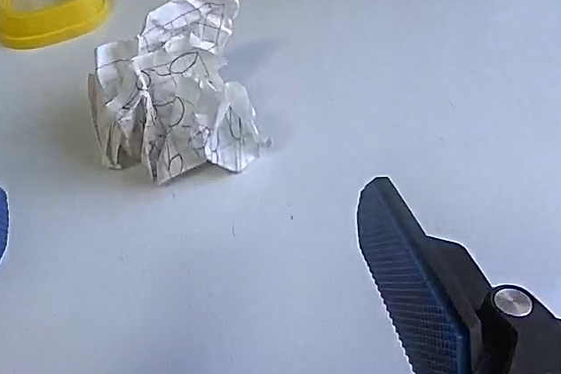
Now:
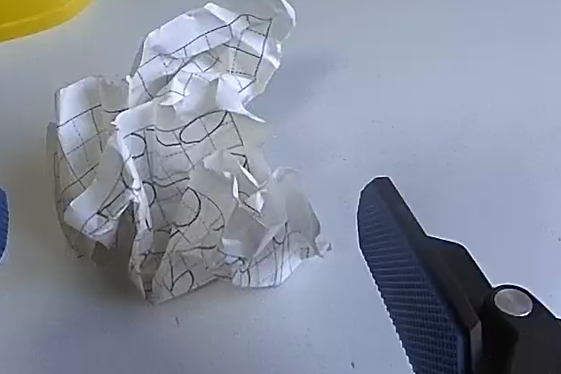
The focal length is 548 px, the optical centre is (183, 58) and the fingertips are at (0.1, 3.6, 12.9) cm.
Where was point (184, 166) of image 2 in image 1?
[174, 83]
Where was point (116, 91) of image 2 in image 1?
[131, 46]
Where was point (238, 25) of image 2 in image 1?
[204, 9]
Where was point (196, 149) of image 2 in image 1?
[182, 73]
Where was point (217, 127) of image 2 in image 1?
[192, 63]
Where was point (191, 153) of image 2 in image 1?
[179, 75]
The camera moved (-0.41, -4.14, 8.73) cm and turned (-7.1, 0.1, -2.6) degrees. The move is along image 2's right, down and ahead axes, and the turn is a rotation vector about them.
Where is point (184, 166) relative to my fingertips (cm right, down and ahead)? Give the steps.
In image 1: (174, 83)
Lens distortion: small
Corrected for the turn = (174, 83) rotated by (7.1, -0.1, 2.6) degrees = (173, 15)
Disparity in y = 15 - 166 = -151 px
Pixels from centre = 15 - 58 = -43 px
Depth = (focal length * move down - pixels from centre * move ahead) / disparity = (548 * (-4.14) - (-43) * 8.73) / (-151) = (-2268.72 - (-375.39)) / (-151) = -1893.33 / (-151) = 12.5 cm
Right of the camera = (x - centre x) * depth / focal length = (184 - 183) * 12.5 / 548 = 0.0 cm
Down from the camera = (y - centre y) * depth / focal length = (166 - 58) * 12.5 / 548 = 2.5 cm
From the fingertips = (right, down, depth) - fingertips = (0.0, 2.5, 12.5) - (0.1, 3.6, 12.9) = (-0.1, -1.1, -0.4) cm
Would closing now pinch that exact spot? maybe
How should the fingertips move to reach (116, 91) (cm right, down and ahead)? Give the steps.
In image 1: (131, 46)
Lens distortion: small
Corrected for the turn = (131, 46) rotated by (7.1, -0.1, 2.6) degrees = (132, -25)
Disparity in y = -25 - 91 = -116 px
Pixels from centre = -25 - 58 = -83 px
Depth = (focal length * move down - pixels from centre * move ahead) / disparity = (548 * (-4.14) - (-83) * 8.73) / (-116) = (-2268.72 - (-724.59)) / (-116) = -1544.13 / (-116) = 13.3 cm
Right of the camera = (x - centre x) * depth / focal length = (116 - 183) * 13.3 / 548 = -1.6 cm
Down from the camera = (y - centre y) * depth / focal length = (91 - 58) * 13.3 / 548 = 0.8 cm
From the fingertips = (right, down, depth) - fingertips = (-1.6, 0.8, 13.3) - (0.1, 3.6, 12.9) = (-1.7, -2.8, 0.4) cm
Would closing now pinch that exact spot? no
